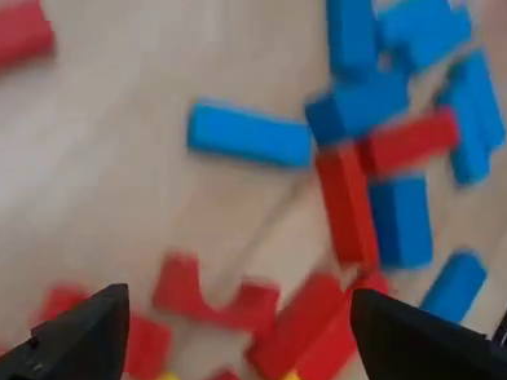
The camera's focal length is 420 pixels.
(1) Compared with the spot now at the image centre, does the long red block seen at column 399, row 146 slip out of the picture earlier or later when the camera turns right?
Solution: Later.
(2) From the camera's own point of view, is the long red block seen at column 399, row 146 toward its right or left?
Solution: Right.
